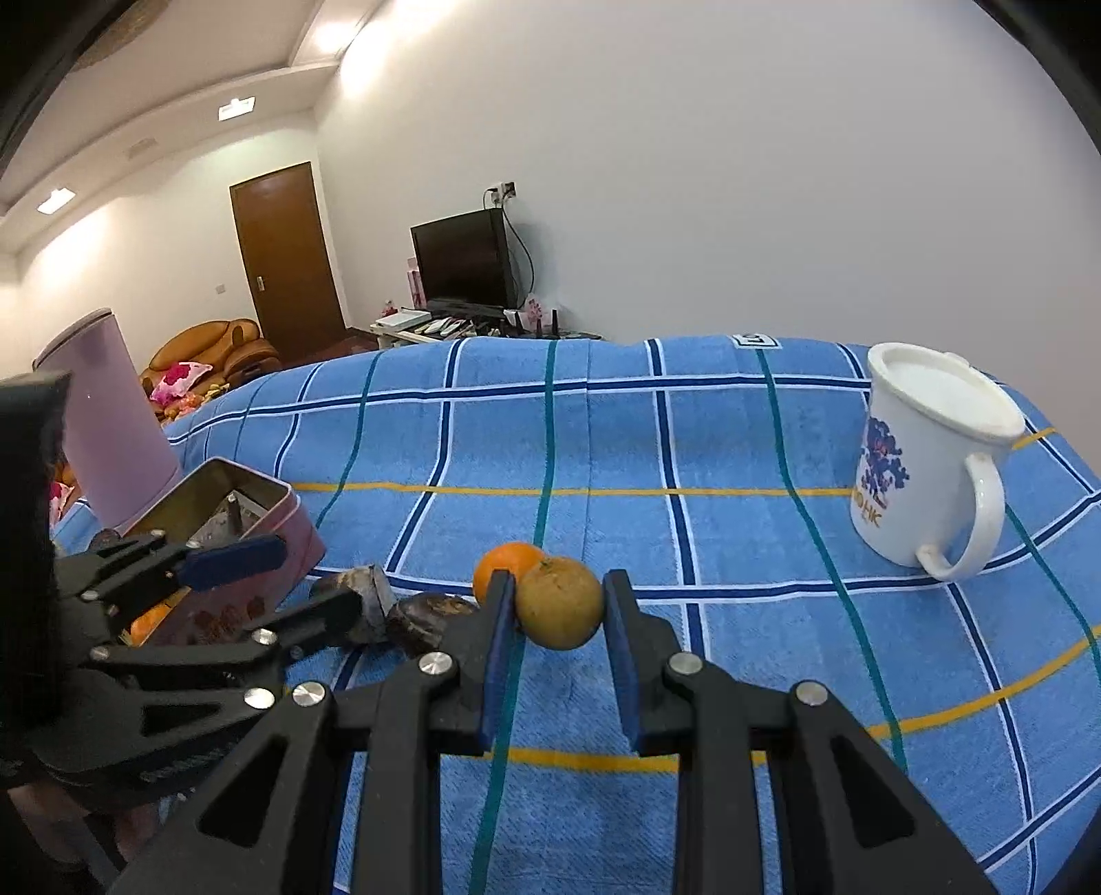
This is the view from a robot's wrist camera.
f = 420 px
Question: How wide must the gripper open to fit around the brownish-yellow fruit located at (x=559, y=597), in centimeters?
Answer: Approximately 2.3 centimeters

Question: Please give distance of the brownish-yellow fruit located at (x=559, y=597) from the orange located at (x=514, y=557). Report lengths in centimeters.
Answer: Approximately 6.6 centimeters

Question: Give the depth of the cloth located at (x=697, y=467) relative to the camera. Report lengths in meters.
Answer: Approximately 0.258 meters

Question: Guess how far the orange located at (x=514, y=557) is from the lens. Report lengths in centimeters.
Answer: Approximately 16.9 centimeters

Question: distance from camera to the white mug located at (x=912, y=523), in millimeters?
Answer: Approximately 154 millimeters

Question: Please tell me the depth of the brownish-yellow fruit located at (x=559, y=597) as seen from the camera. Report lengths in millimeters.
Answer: Approximately 105 millimeters

